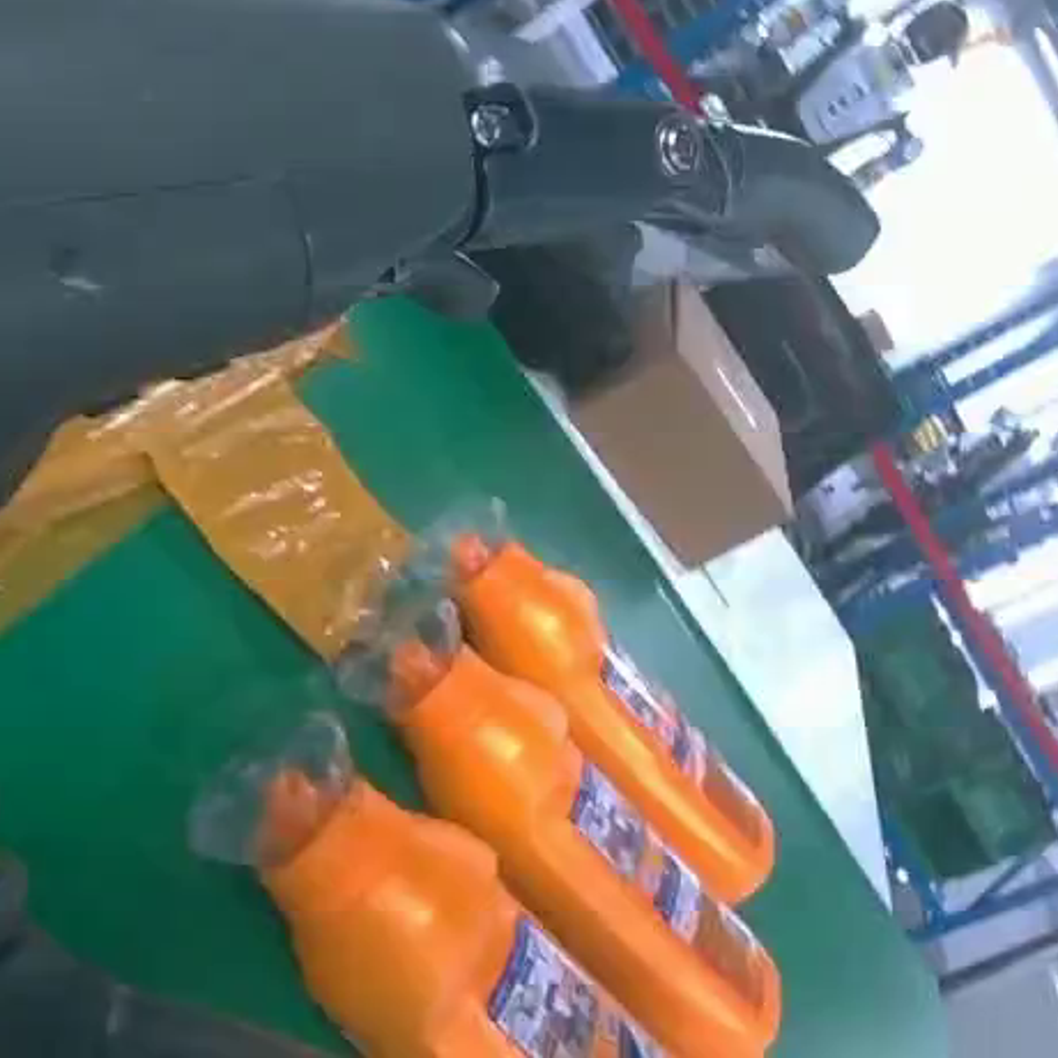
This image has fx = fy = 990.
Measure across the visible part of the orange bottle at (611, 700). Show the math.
Physical size ≈ 26.4 cm
Edges: (453, 537), (772, 865)
Size in pixels = √((772 − 453)² + (865 − 537)²) = 458 px
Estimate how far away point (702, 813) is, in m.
0.542
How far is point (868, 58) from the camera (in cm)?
279.5
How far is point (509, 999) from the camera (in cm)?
34.7
